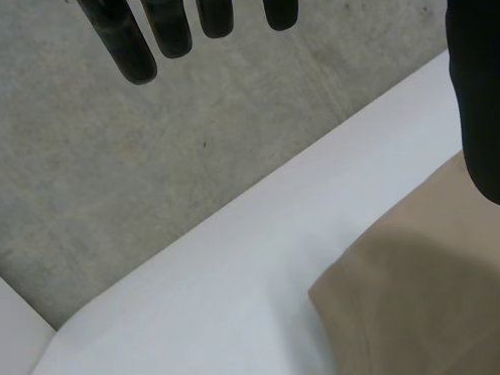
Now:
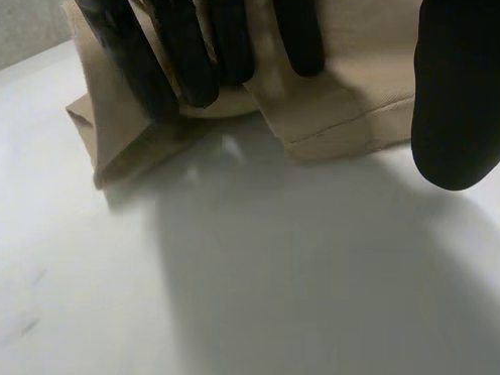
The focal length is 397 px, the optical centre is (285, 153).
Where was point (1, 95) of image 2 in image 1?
[138, 324]
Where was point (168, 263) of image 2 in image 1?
out of view
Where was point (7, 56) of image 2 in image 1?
[134, 259]
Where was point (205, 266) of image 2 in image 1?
out of view
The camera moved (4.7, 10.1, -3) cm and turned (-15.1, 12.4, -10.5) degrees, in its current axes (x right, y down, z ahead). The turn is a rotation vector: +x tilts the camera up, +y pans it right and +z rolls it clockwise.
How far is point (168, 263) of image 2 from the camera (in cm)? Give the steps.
In image 1: out of view, so can't triangulate
Depth by eye ≈ 13.9 cm
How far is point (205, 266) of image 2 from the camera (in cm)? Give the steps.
In image 1: out of view, so can't triangulate
Depth by eye ≈ 13.3 cm
